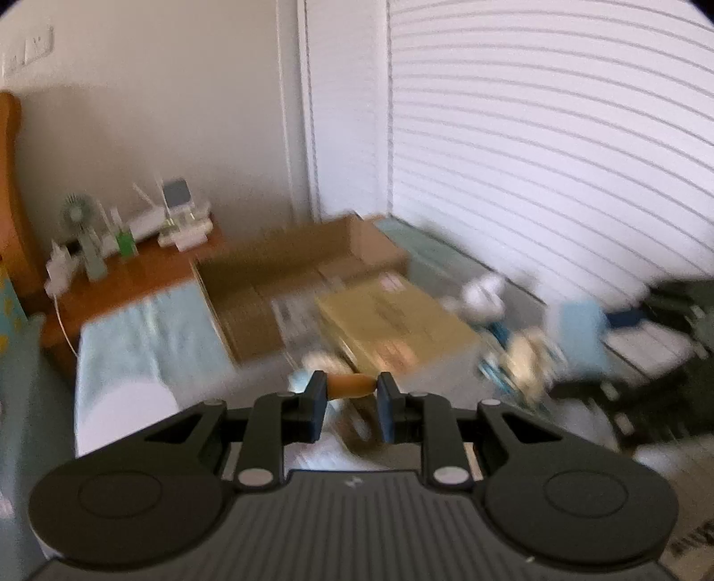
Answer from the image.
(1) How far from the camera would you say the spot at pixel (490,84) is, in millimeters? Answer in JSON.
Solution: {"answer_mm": 344}
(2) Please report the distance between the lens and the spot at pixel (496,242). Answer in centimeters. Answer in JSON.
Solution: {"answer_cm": 44.8}
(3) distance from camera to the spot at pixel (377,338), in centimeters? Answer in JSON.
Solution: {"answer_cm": 26.9}
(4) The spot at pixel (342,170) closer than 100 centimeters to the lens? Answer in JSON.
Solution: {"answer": true}
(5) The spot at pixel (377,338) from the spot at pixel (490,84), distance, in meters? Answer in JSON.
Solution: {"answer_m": 0.359}
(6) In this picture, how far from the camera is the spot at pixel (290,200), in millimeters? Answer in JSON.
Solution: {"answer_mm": 1063}
